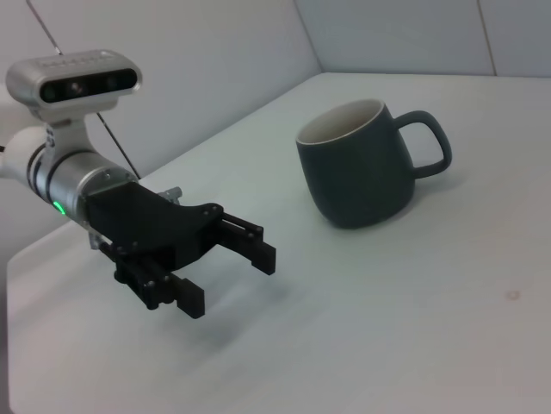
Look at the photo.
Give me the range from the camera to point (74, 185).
about 15.4in
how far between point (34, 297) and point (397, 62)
about 21.9in
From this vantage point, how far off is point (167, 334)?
about 17.1in
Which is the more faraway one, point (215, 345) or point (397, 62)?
point (397, 62)
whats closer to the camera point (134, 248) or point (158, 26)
point (134, 248)
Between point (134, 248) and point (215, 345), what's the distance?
about 4.3in
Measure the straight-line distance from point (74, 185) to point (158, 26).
about 18.0in
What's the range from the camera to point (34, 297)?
about 23.8in
